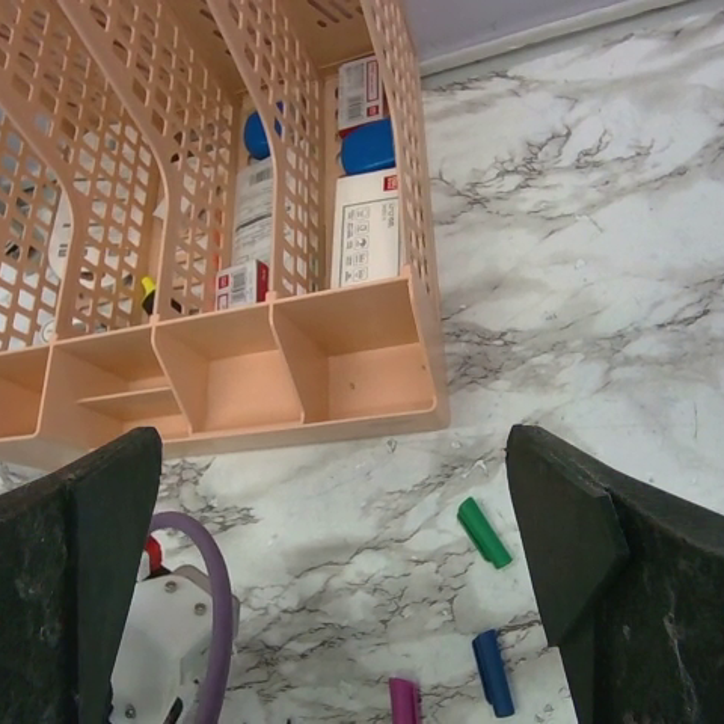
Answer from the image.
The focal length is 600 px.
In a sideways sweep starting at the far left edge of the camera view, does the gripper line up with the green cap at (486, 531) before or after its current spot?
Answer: After.
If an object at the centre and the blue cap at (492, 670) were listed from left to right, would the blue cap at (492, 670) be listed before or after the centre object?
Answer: After.
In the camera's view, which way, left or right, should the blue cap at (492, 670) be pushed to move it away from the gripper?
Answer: Right.
